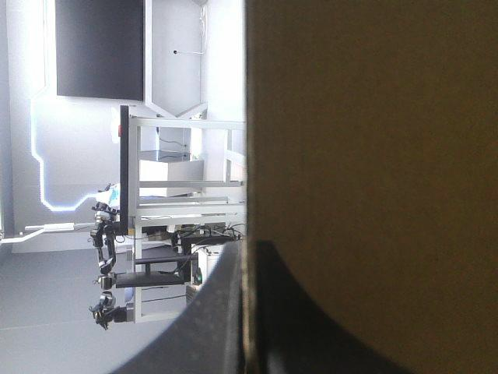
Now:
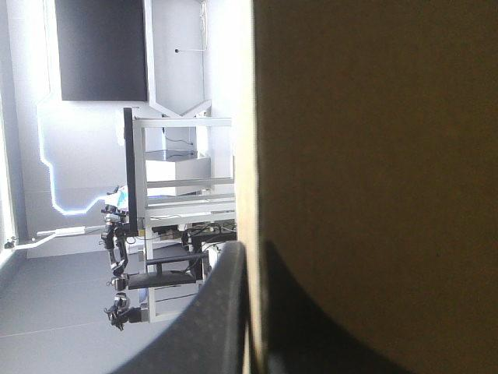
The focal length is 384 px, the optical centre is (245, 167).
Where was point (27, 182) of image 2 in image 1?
[17, 176]
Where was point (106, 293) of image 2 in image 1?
[92, 291]
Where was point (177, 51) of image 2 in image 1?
[175, 52]
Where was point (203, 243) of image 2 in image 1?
[193, 245]
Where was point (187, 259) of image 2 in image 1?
[175, 260]
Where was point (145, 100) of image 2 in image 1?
[141, 100]
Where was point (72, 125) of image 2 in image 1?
[66, 120]
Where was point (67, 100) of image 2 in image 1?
[62, 95]
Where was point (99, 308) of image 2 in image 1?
[83, 307]
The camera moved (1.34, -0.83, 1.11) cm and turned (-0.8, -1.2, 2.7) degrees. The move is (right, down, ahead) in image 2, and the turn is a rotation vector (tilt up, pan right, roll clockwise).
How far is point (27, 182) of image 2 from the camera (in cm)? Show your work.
In image 1: (17, 176)
Lens distortion: small
Without the rotation = (17, 176) rotated by (0.8, 1.2, -2.7) degrees = (28, 181)
Disparity in x = 28 - 27 = 1 px, too small to triangulate
Estimated depth ≈ 471.0 cm
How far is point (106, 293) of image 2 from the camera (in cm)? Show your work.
In image 1: (92, 291)
Lens distortion: small
Without the rotation = (92, 291) rotated by (0.8, 1.2, -2.7) degrees = (108, 291)
Disparity in x = 108 - 106 = 2 px, too small to triangulate
Estimated depth ≈ 403.1 cm
